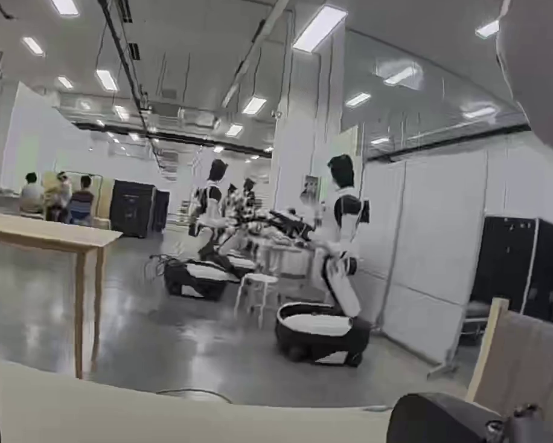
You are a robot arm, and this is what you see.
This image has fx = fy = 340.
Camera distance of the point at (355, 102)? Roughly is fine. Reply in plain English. 830 cm from the camera.
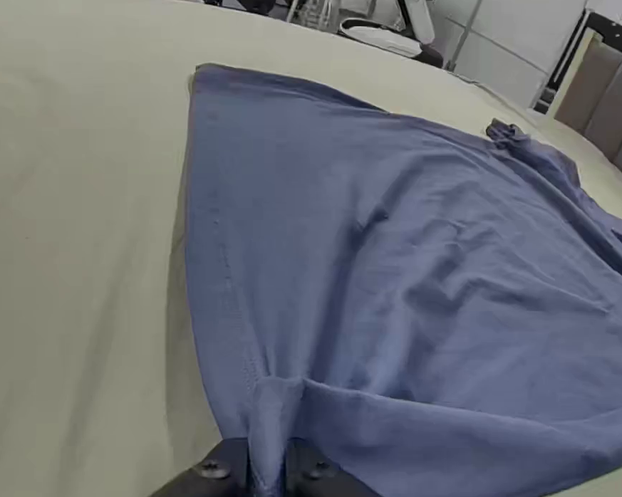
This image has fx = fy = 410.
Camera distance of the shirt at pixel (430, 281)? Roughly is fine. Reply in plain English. 23 cm from the camera.
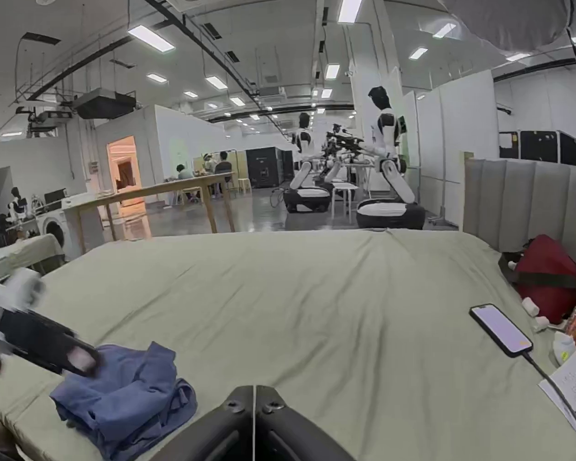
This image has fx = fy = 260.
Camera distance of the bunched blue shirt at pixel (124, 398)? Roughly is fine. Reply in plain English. 21 cm from the camera.
